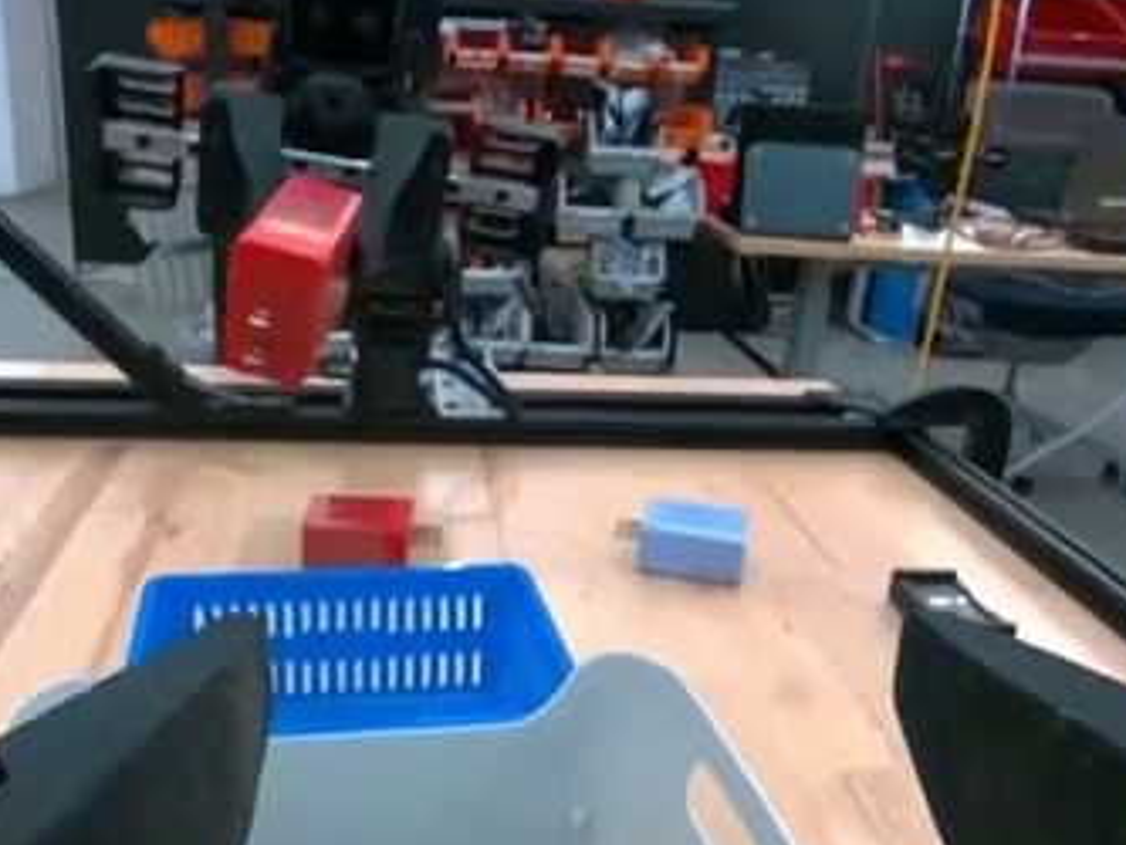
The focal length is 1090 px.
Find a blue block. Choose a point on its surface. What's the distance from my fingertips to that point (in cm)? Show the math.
Where the fingertips would meet: at (580, 657), depth ≈ 10.9 cm
Blue block: at (691, 545), depth ≈ 56.1 cm
Ahead = object depth − fingertip depth = 56.1 − 10.9 = 45.2 cm
Right of the fingertips ≈ 10.1 cm
Down from the fingertips ≈ 2.0 cm
Total distance = √(ahead² + right² + down²) = √(45.2² + 10.1² + 2.0²) = 46.4 cm
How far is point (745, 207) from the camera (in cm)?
223.9
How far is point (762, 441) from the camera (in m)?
0.764
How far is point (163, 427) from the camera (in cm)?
72.6
